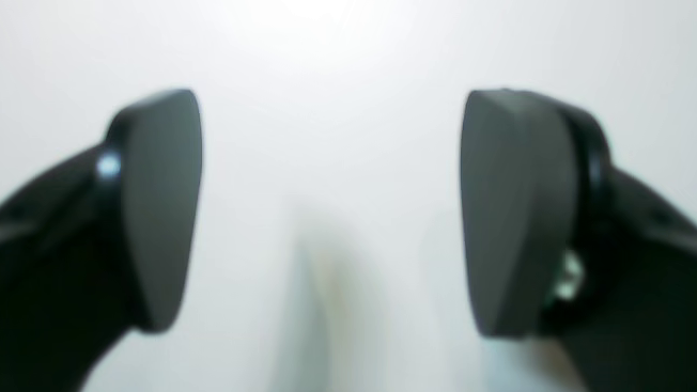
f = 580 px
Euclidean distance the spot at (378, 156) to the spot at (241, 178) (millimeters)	44
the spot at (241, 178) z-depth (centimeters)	18.0
